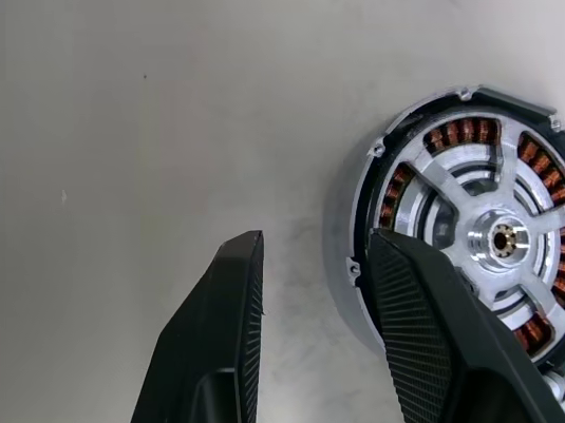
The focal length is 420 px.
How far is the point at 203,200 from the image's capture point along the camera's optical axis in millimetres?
135

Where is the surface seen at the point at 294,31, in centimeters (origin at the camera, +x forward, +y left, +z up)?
(14.8, -0.4, 6.5)

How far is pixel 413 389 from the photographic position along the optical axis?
7.4 cm

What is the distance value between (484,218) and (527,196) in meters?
0.023

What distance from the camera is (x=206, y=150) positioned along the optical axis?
13.6 centimetres

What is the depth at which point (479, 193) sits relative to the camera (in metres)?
0.133

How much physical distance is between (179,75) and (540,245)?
5.14 inches

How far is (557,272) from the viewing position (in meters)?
0.138

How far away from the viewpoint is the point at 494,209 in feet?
0.422

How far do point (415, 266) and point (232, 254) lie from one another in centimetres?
3.4

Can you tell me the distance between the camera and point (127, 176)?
0.427 ft

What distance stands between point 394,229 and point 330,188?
0.090 ft

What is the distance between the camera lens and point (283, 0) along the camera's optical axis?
14.8cm

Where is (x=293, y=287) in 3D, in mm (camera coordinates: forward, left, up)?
(137, -4, -25)
